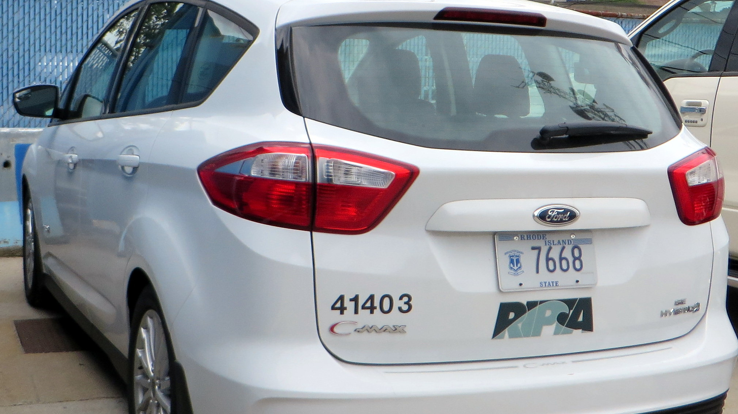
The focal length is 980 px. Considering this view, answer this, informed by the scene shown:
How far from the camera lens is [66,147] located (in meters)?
4.52

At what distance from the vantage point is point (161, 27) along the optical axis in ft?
13.0

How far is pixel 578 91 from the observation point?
3.07m

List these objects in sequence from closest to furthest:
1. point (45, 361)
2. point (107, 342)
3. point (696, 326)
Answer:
point (696, 326), point (107, 342), point (45, 361)

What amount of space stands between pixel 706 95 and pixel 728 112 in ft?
0.68

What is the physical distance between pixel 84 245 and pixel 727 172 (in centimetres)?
327

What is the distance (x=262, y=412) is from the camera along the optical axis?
256cm

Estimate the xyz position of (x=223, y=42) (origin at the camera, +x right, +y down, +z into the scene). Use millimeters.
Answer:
(-475, -535, 3216)

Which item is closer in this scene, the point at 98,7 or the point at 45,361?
the point at 45,361

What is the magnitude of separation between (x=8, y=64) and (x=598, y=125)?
8321 millimetres

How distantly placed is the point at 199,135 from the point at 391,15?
678mm

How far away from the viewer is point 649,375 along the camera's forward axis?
2.87 meters

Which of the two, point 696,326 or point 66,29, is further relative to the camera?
point 66,29

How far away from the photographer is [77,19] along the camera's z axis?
33.5 ft

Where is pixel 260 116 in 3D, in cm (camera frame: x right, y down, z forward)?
(-31, -26, 278)

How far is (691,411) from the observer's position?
2983 millimetres

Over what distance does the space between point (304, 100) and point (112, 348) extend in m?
1.61

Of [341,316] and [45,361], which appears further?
[45,361]

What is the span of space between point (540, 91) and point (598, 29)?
0.42 meters

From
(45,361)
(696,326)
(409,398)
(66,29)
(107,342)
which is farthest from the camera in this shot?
(66,29)

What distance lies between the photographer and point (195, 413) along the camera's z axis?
9.09 feet

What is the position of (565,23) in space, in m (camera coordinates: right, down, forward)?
(0.64, -0.59, 3.19)

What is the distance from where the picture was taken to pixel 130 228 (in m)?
3.33
